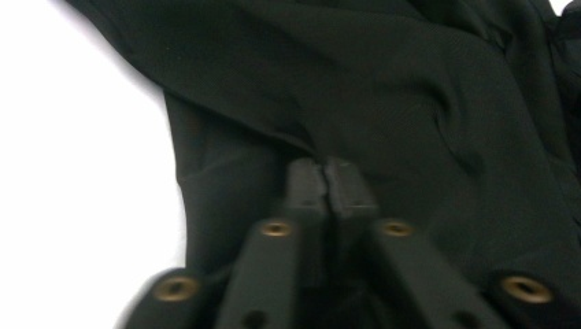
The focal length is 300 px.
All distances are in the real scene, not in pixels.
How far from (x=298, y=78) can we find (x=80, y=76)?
0.308 feet

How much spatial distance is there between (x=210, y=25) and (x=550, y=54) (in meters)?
0.239

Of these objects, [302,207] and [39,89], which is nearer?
[302,207]

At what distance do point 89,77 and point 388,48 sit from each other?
15.1cm

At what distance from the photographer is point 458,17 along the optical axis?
20.4 centimetres

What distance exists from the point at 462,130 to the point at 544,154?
0.062 m

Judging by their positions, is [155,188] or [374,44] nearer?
[155,188]

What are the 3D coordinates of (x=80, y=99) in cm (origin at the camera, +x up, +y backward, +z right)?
(2.7, -12.0, -8.6)

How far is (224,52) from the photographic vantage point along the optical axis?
0.133 m

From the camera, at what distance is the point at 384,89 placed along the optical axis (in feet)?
0.540

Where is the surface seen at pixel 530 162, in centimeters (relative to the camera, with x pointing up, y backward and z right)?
(0.1, -18.1, 14.8)

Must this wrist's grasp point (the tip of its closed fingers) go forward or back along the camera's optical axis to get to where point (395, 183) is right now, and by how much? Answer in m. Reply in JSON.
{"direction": "forward", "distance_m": 0.038}

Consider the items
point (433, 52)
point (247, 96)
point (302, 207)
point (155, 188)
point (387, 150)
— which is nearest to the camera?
point (302, 207)

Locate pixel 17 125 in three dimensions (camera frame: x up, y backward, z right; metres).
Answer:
(0.014, -0.109, -0.101)

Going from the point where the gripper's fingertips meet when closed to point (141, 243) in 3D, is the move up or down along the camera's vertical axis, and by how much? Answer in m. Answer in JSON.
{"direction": "down", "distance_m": 0.022}

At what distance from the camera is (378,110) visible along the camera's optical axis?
0.528ft

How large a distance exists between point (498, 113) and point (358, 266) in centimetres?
16.8

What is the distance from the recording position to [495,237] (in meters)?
0.160

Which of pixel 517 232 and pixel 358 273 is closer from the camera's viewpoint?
pixel 358 273

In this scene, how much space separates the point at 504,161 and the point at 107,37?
21.3 centimetres

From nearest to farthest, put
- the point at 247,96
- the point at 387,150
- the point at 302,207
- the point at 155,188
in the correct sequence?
the point at 302,207 → the point at 155,188 → the point at 247,96 → the point at 387,150

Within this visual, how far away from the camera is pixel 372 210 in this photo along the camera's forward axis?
0.077m

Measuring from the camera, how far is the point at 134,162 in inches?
4.71

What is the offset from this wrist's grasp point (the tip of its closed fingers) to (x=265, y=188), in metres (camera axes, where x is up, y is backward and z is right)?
(-0.001, 0.004, -0.019)

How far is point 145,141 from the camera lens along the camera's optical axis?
0.109m

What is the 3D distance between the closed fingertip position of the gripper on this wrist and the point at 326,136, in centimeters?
3.4

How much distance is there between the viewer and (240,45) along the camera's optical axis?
136 millimetres
